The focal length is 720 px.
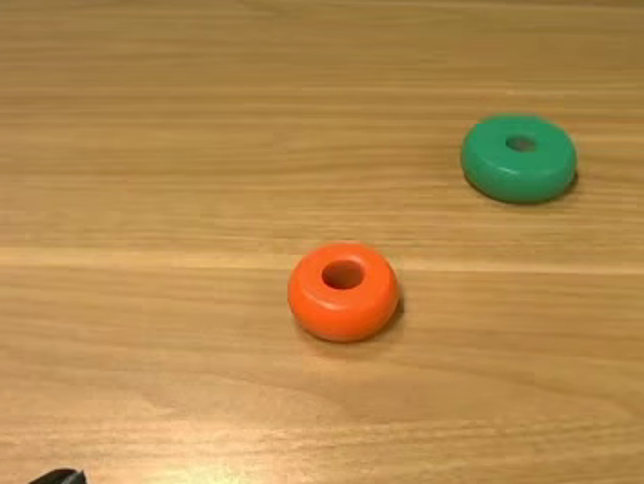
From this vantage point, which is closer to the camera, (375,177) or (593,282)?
(593,282)

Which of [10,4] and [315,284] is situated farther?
[10,4]

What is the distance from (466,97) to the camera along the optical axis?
419 millimetres

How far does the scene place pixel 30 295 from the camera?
0.307 m

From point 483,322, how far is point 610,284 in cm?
6.3

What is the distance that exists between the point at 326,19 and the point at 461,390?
12.90 inches

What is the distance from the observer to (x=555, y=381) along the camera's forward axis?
25.7 cm

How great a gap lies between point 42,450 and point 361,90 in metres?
0.266

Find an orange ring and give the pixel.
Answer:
[342, 313]

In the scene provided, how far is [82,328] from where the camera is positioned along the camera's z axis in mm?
292

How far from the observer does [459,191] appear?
349mm

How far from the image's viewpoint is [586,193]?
0.344m

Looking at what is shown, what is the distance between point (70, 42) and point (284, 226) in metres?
0.240

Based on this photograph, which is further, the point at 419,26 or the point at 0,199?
the point at 419,26

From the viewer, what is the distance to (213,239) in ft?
1.080

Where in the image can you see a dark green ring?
[519, 181]

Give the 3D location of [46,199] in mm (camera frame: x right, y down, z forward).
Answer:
(-128, -20, 357)

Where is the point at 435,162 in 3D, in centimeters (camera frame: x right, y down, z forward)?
(6.0, -4.1, 36.9)

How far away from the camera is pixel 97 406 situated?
10.32 inches
